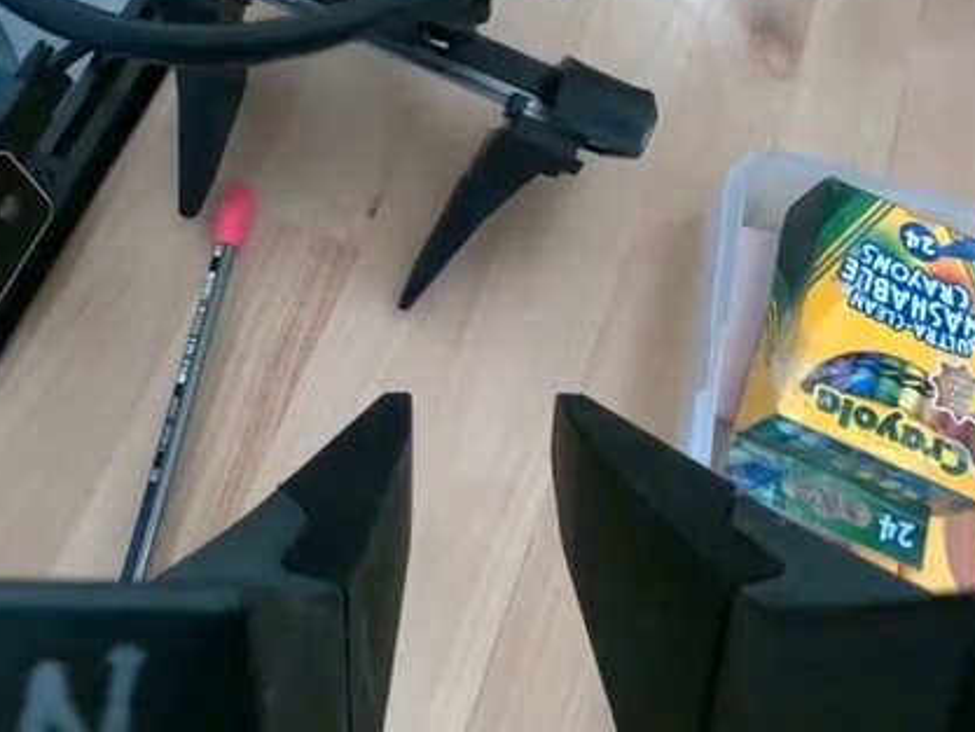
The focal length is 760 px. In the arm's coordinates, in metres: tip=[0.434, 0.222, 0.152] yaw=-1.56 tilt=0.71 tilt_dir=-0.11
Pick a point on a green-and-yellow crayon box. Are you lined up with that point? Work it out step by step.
Green-and-yellow crayon box: at (870, 389)
Spot straight below the gripper: (392, 521)
Error right in the image ≈ 0.150 m
Error up in the image ≈ 0.039 m
Image right, in the arm's axes = (cos(yaw), sin(yaw)) = (cos(-1.56), sin(-1.56)) = (0.011, -1.000)
Image up, in the arm's axes = (-sin(yaw), cos(yaw)) = (1.000, 0.011)
Move = error right * image right + error up * image up = 0.150 * (0.011, -1.000) + 0.039 * (1.000, 0.011) = (0.041, -0.150) m
Target = tip + move = (0.434, 0.222) + (0.041, -0.150) = (0.475, 0.072) m
Distance to move = sqrt(0.041^2 + (-0.150)^2) = 0.156 m
Lined up (within 0.02 m)? 0.156 >= 0.02, so no
